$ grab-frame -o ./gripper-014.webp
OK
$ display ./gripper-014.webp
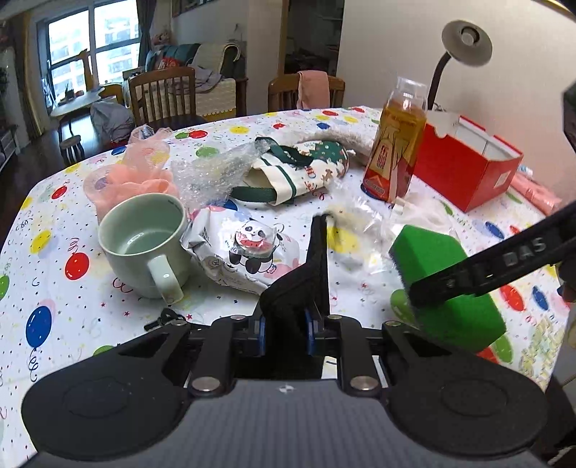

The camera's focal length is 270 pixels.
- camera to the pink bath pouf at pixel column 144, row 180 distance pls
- 25.8 centimeters
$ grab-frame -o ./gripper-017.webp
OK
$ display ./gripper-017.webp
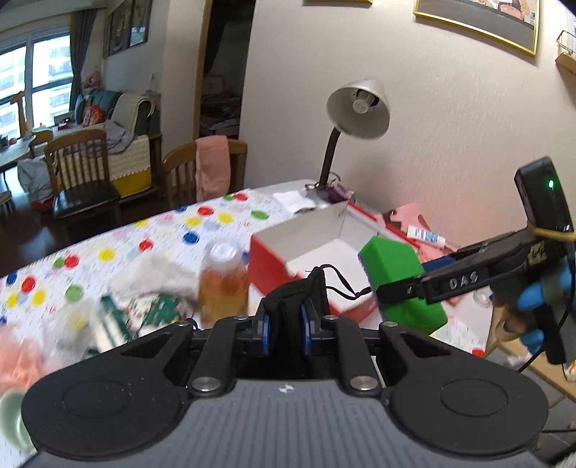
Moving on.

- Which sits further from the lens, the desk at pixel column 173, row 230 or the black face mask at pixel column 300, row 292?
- the desk
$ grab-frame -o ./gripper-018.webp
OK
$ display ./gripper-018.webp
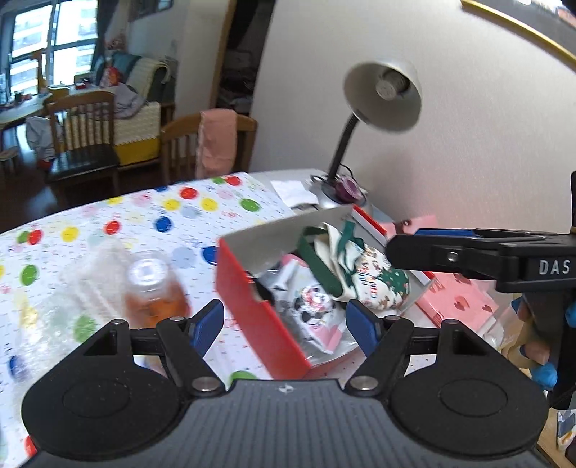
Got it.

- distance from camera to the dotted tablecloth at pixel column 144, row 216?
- 47.9 centimeters
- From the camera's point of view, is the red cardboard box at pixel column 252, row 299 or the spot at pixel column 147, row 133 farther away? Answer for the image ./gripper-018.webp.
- the spot at pixel column 147, row 133
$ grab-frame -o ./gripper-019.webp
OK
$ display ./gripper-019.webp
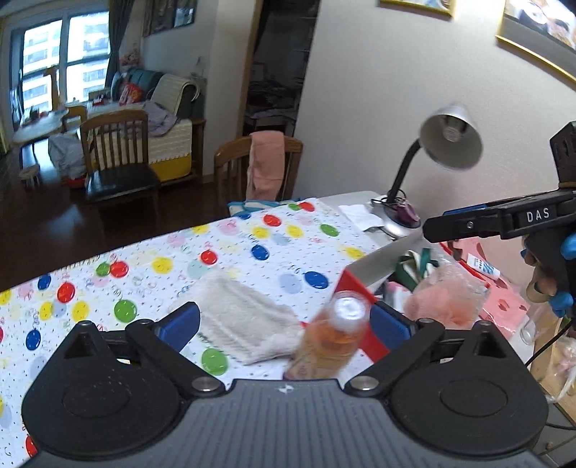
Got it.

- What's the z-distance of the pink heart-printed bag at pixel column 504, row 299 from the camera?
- 52.4 centimeters
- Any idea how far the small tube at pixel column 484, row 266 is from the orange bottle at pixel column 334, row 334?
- 62.5 centimeters
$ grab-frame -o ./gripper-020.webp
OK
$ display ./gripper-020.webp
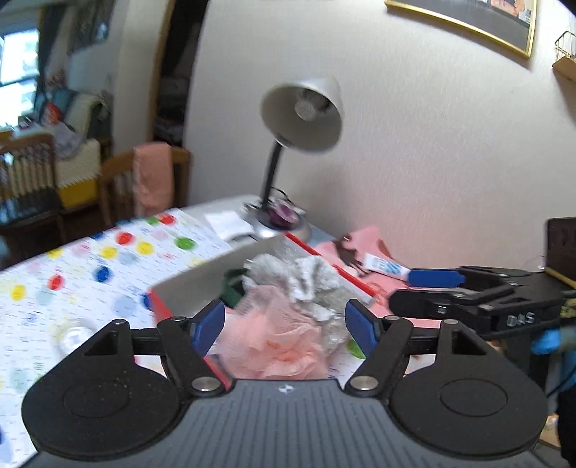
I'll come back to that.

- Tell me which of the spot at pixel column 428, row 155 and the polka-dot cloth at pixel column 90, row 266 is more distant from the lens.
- the spot at pixel column 428, row 155
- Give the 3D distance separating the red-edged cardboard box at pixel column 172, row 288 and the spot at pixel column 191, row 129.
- 86.5 centimeters
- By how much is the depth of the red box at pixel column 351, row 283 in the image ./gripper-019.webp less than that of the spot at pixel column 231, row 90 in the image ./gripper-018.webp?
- 255.3 centimeters
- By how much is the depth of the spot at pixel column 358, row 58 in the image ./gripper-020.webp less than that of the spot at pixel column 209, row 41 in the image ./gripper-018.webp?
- 93.4 centimeters
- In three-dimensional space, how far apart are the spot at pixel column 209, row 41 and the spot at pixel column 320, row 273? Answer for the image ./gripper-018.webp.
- 192.5 centimeters
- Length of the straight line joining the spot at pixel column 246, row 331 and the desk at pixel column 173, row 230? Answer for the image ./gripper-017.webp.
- 54.8 centimeters
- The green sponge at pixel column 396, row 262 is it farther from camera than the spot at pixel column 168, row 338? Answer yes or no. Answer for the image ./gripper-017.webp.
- yes
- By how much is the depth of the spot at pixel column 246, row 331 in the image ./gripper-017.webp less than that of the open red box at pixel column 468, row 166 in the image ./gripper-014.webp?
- 24.6 centimeters
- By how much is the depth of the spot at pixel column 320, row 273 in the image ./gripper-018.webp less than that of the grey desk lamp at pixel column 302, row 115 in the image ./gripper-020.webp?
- 7.6 centimeters
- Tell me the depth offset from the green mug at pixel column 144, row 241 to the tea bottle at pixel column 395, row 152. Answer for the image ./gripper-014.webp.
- 7.8 centimeters
